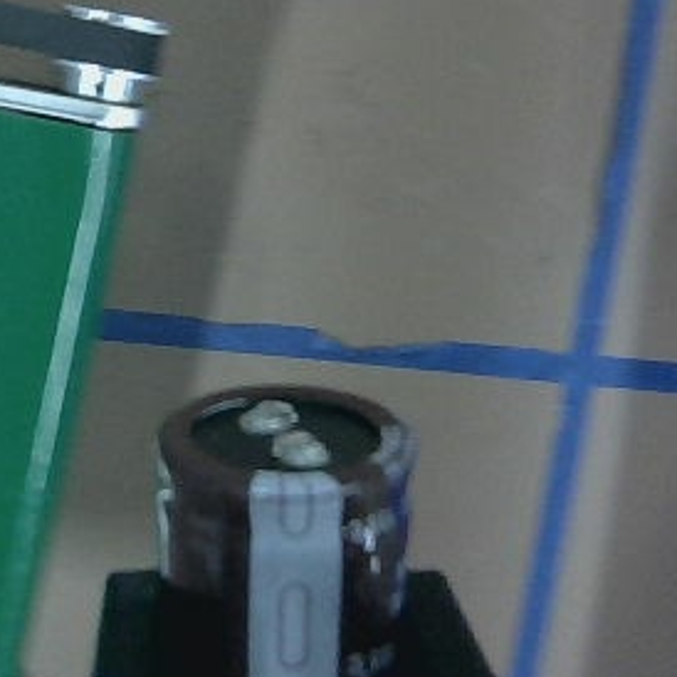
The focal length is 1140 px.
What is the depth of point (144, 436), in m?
0.349
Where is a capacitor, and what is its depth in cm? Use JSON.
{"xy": [285, 478], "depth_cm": 13.0}
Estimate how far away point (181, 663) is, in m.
0.132
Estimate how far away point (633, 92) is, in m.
0.341
